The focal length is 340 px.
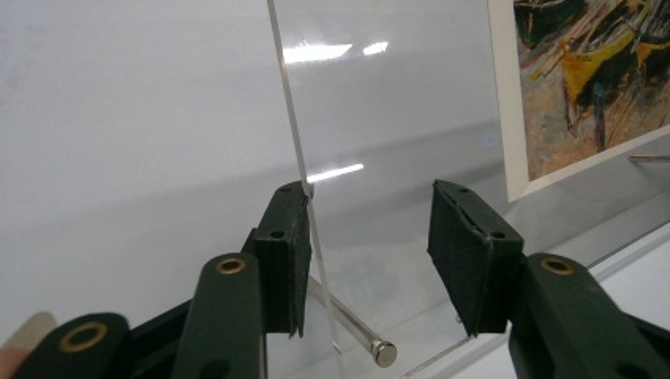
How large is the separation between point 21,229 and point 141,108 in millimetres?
102

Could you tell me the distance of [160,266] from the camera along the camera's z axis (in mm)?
162

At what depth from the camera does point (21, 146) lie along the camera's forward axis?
0.19 m

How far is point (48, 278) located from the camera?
0.15m

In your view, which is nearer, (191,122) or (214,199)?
(214,199)

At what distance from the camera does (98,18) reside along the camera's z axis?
290mm

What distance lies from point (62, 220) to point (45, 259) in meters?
0.02

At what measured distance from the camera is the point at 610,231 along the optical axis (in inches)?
9.44

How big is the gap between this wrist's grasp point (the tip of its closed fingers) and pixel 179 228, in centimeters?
11.1

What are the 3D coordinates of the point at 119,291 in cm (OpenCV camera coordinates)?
(-9.6, 4.5, 15.1)

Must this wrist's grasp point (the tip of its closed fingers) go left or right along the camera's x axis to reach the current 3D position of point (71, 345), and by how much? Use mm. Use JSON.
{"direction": "left", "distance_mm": 51}

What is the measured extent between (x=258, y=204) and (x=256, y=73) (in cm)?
13.4

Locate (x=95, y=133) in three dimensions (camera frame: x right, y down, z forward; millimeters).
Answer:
(-146, -34, 208)

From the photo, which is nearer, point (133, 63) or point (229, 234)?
point (229, 234)

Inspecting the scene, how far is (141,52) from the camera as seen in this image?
0.881 feet

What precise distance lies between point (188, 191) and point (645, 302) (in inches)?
10.60

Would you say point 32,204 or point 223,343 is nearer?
point 223,343

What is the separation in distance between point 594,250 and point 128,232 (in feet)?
0.92

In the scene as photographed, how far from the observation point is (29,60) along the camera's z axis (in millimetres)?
239

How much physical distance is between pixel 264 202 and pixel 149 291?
0.07 m

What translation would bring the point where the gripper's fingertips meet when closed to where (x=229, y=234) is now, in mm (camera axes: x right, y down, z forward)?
(-65, 16, 66)

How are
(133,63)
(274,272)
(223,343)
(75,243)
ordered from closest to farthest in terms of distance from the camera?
1. (223,343)
2. (274,272)
3. (75,243)
4. (133,63)

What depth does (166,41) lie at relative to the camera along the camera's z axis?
28.5 cm

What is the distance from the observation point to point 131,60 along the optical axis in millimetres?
260

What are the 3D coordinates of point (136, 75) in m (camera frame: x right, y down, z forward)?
(-0.146, -0.085, 0.250)

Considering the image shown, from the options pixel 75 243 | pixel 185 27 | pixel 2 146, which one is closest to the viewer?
pixel 75 243

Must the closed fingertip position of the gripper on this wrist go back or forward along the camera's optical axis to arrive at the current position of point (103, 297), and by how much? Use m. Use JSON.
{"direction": "forward", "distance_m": 0.035}
